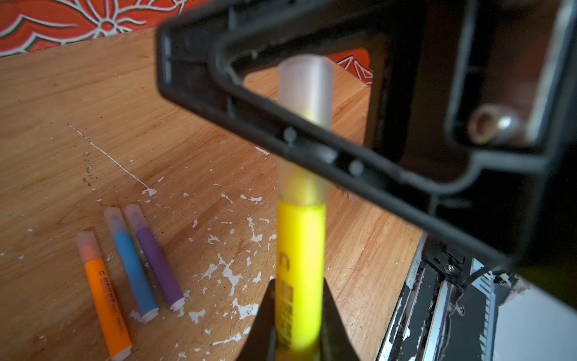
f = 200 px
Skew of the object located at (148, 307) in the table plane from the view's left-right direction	52 degrees
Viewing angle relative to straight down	34 degrees
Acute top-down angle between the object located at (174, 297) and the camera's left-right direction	50 degrees
